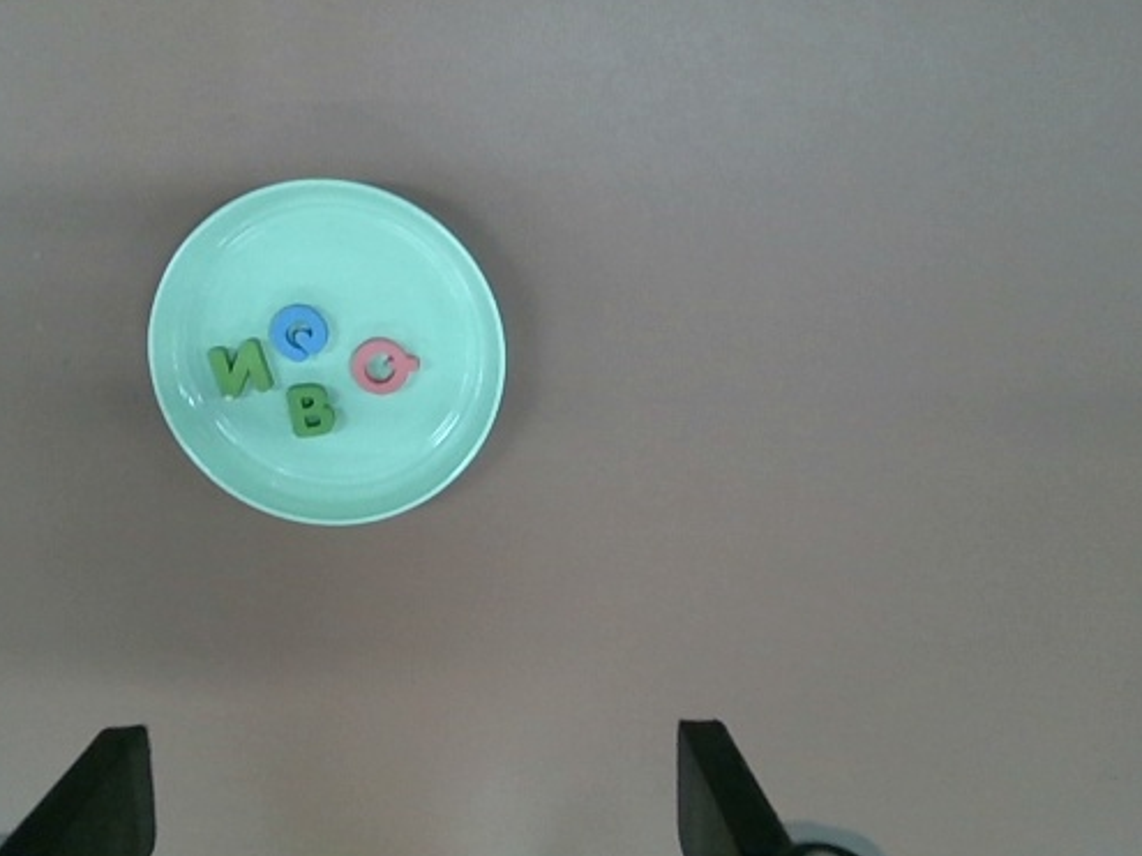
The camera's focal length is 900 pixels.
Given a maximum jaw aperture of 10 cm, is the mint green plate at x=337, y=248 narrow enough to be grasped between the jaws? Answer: No
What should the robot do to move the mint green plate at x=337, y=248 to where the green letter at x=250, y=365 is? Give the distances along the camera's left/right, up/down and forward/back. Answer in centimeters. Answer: Left 5.3 cm, down 6.5 cm and forward 1.6 cm
